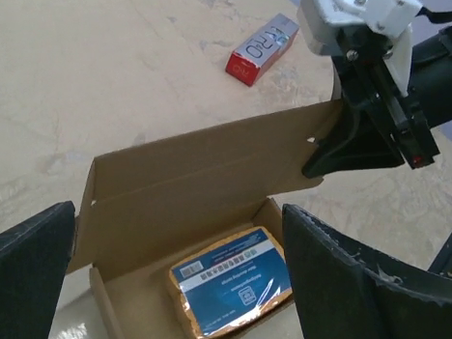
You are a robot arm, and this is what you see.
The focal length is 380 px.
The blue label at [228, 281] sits 7.9 inches from the gripper's fingertips.
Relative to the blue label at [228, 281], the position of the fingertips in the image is higher.
